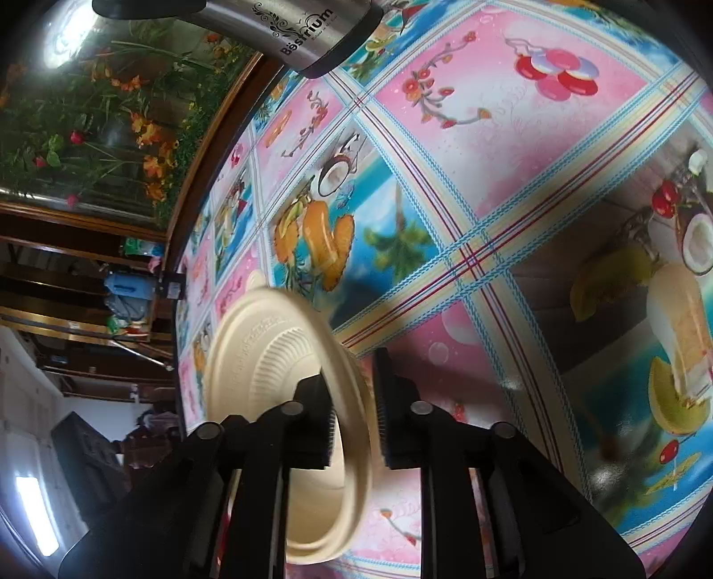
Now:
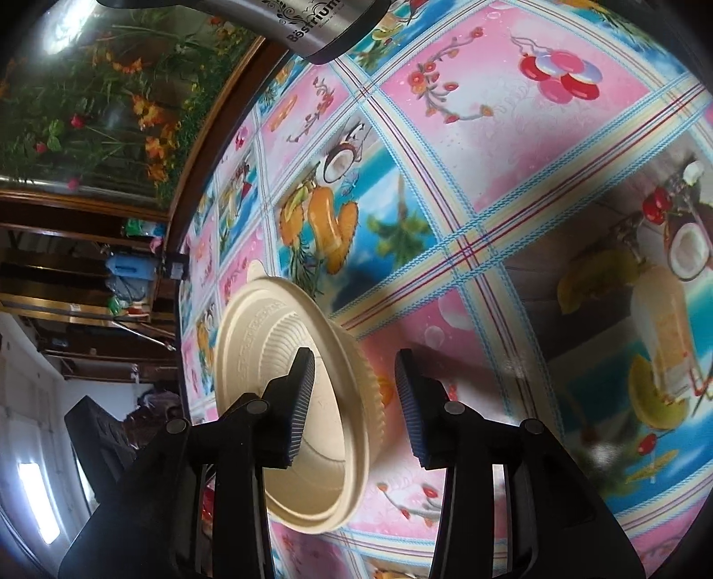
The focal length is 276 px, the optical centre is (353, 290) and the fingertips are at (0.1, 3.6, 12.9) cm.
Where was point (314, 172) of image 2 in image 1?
[309, 186]
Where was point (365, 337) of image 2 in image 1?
[365, 355]
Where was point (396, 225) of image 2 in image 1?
[394, 237]
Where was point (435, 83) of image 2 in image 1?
[430, 90]
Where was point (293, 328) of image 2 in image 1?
[290, 345]
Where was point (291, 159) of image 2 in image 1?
[286, 174]
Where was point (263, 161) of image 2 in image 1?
[258, 177]
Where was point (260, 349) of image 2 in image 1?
[254, 368]
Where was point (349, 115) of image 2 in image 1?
[343, 126]
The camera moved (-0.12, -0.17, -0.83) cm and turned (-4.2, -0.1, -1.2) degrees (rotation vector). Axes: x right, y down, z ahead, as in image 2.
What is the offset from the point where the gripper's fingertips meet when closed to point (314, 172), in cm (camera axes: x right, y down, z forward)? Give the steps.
Match in image 1: (309, 186)
Lens distortion: too large to triangulate
Depth: about 19.6 cm
Right of the camera: about -3.0 cm
Down from the camera: about -9.1 cm
Offset = (right, down, depth) - fingertips = (-3.0, -9.1, 19.6) - (0.1, 3.6, 12.9) = (-3.1, -12.7, 6.7) cm
Is that point where the fingertips would close? no
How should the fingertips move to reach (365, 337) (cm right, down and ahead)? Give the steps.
Match in image 1: (365, 355)
Lens distortion: small
With the camera's turn undone = (365, 355) rotated by (4.2, 0.1, 1.2) degrees = (364, 334)
Shift in y = 334 - 337 = -3 px, too small to triangulate
Depth: about 14.5 cm
Right of the camera = (x - centre x) * depth / focal length = (365 - 353) * 14.5 / 276 = 0.6 cm
Down from the camera = (y - centre y) * depth / focal length = (337 - 290) * 14.5 / 276 = 2.5 cm
Offset = (right, down, depth) - fingertips = (0.6, 2.5, 14.5) - (0.1, 3.6, 12.9) = (0.5, -1.1, 1.6) cm
Is that point where the fingertips would close? no
